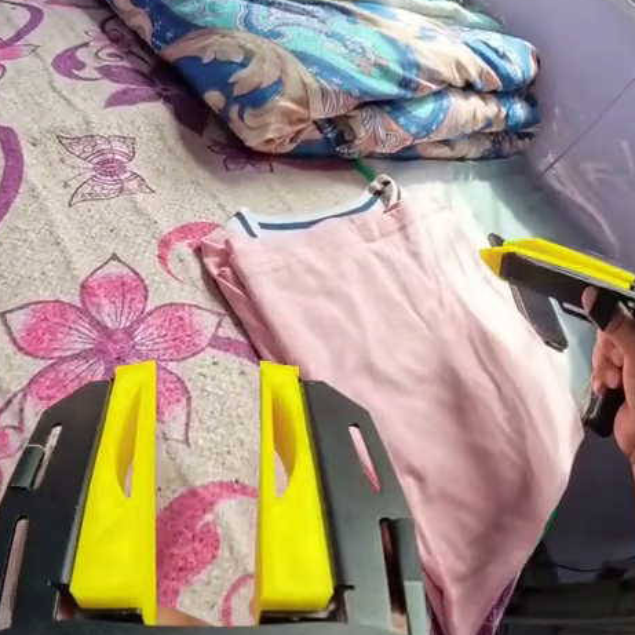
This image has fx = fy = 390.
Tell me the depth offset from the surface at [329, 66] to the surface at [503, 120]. Approximately 28.2 centimeters.
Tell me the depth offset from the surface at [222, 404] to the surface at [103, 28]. Approximately 16.4 centimeters.
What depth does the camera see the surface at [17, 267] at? Approximately 22.5 centimeters.
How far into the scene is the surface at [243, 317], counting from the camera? Approximately 29.1 centimeters.
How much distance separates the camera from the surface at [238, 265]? Approximately 29.5 centimeters.
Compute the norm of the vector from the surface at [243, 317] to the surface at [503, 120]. Approximately 68.6 centimeters.
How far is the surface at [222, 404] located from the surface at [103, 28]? Approximately 56.2 centimeters.
